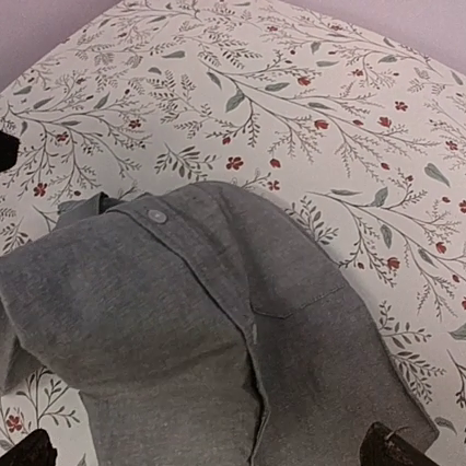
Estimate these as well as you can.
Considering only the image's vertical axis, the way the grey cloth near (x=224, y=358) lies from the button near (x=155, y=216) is down.
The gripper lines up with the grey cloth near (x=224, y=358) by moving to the right.
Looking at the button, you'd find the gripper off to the right in this shot.
